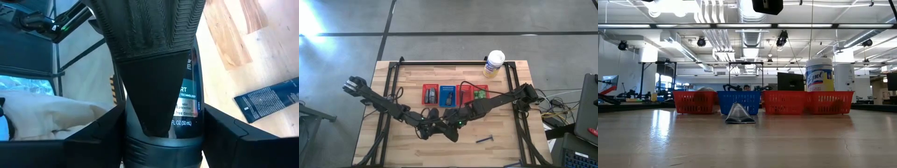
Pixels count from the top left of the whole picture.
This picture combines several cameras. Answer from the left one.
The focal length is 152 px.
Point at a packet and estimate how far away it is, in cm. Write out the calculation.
Location: (273, 100)
Edge pixels: (266, 87), (274, 112)
Size in pixels = sqrt((274 - 266)^2 + (112 - 87)^2) = 26 px
Real size: about 3.7 cm
Distance from the camera = focal length * real size / size in pixels = 152 * 3.7 / 26 = 21.6 cm
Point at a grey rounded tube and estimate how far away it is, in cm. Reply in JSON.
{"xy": [187, 100], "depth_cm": 7.2}
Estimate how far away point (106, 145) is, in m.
0.063
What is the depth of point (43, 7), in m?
2.463
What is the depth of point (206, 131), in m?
0.083
